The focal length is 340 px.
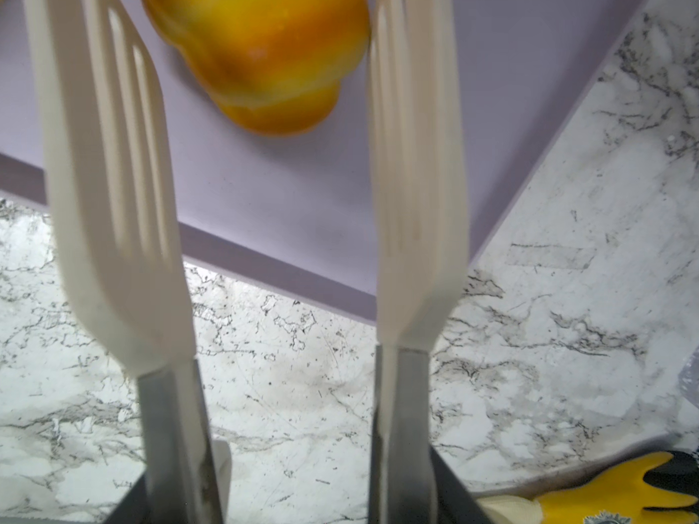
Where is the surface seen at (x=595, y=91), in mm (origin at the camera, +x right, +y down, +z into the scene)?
(111, -74, 169)

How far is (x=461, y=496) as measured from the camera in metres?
0.075

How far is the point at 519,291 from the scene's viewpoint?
8.27 inches

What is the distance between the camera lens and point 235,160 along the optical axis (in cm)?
12.7

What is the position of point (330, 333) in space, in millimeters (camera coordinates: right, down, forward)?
(-12, 35, 183)

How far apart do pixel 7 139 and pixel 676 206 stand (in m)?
0.323

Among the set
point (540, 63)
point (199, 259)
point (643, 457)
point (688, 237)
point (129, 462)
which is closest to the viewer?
point (199, 259)

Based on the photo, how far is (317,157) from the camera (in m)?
0.137

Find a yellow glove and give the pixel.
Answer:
(615, 520)

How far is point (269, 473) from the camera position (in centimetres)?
21.6

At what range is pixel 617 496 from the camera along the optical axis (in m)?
0.306

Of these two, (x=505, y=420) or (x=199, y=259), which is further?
(x=505, y=420)

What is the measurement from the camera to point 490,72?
0.474 feet

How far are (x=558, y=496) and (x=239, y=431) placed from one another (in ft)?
0.866

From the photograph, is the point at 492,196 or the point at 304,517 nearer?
the point at 492,196

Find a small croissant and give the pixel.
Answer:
(256,40)

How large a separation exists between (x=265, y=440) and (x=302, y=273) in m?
0.109

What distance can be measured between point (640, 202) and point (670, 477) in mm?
244

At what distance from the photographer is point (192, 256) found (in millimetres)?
127
